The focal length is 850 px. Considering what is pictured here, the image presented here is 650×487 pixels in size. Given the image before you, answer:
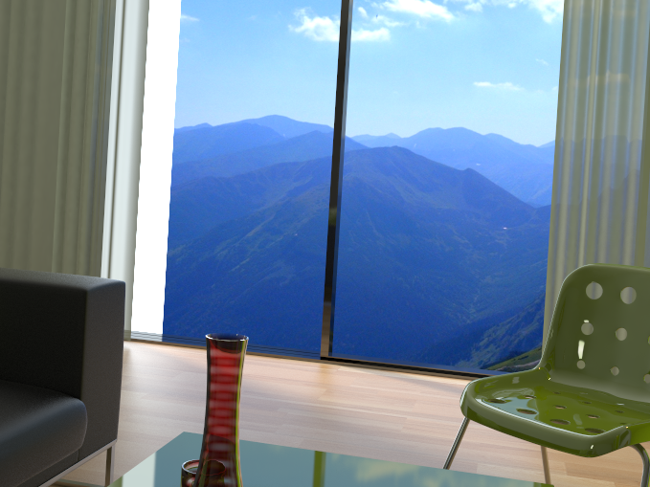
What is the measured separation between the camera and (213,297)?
34.8 ft

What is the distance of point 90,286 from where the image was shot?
7.40 ft

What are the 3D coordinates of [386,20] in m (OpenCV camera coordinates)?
(0.76, -2.76, 10.45)

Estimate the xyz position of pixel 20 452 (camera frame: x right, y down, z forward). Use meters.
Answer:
(-0.68, 0.47, 1.90)

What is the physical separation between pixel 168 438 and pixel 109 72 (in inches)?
90.8

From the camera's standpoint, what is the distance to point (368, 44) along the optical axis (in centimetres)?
1049

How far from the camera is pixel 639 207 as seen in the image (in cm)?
400

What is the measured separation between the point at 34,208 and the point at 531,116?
6998 mm

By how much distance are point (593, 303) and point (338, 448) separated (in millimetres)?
1108

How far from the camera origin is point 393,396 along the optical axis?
12.7 ft

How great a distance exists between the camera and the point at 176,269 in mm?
10398

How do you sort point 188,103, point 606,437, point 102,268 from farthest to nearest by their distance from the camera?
point 188,103, point 102,268, point 606,437

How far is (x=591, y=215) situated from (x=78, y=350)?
2660 mm

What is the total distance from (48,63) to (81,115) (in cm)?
35

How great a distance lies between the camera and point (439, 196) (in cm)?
1048

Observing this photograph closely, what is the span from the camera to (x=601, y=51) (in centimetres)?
400

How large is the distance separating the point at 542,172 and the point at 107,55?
679cm

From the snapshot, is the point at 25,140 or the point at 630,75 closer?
the point at 630,75

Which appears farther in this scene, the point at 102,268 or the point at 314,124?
the point at 314,124

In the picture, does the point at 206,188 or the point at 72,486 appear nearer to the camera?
the point at 72,486

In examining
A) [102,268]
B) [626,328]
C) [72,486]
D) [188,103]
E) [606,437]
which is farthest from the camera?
[188,103]

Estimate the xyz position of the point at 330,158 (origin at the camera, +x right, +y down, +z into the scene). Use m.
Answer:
(0.07, -1.07, 10.61)

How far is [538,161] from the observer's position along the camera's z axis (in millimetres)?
10186
